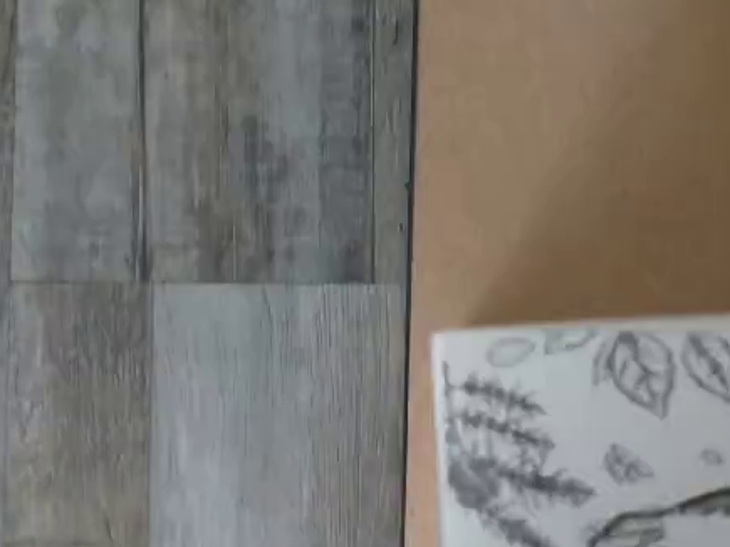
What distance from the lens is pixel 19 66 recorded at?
1.273 ft

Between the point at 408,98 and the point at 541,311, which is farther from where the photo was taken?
the point at 408,98

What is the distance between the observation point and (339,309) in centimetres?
37.3

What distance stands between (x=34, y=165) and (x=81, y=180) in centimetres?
1.9

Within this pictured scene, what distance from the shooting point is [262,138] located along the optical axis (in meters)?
0.38

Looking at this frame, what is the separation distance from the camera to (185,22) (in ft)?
1.26

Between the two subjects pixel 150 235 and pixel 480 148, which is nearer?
pixel 480 148

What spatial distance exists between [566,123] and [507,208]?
0.03m

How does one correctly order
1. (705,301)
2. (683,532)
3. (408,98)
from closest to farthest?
(683,532) → (705,301) → (408,98)

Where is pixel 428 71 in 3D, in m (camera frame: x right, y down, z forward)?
(0.019, -0.060, 0.301)

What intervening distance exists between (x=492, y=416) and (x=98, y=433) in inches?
11.39

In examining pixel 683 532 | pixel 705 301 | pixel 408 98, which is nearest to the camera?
pixel 683 532

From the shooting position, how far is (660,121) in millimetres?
293

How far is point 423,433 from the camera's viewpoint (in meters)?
0.29

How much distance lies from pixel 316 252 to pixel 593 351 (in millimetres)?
267

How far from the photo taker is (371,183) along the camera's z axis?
1.231 feet

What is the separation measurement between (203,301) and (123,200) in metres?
0.05

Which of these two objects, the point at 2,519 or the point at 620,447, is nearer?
the point at 620,447

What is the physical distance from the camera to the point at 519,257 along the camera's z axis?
29.5cm

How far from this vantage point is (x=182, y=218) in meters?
0.38

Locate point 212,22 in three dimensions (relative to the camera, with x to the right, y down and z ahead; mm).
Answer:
(-57, -94, 383)

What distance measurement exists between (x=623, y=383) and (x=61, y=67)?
323 millimetres

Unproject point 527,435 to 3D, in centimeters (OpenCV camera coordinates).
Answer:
(1.8, 1.8, 11.2)
